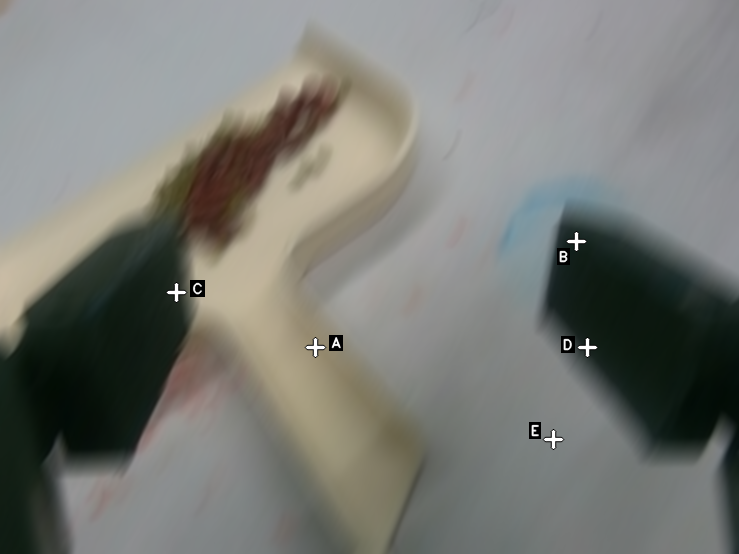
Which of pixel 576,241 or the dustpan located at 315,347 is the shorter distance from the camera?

pixel 576,241

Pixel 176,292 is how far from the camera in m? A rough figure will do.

approximately 0.10 meters

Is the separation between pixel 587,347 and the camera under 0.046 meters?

no

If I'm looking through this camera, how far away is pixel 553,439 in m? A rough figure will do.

approximately 0.13 meters

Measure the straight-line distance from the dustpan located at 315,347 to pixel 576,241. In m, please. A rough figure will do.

approximately 0.08 meters

